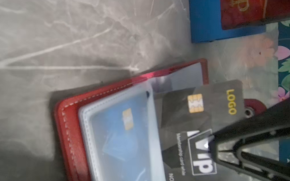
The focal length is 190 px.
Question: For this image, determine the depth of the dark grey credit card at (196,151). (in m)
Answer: Approximately 0.14m

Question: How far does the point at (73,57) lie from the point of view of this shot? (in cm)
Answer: Approximately 9cm

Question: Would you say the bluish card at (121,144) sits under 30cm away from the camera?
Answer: Yes

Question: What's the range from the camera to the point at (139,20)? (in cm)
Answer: Approximately 13cm

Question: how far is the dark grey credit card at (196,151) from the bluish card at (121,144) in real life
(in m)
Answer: Approximately 0.06m

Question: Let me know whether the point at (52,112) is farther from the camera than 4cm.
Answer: Yes

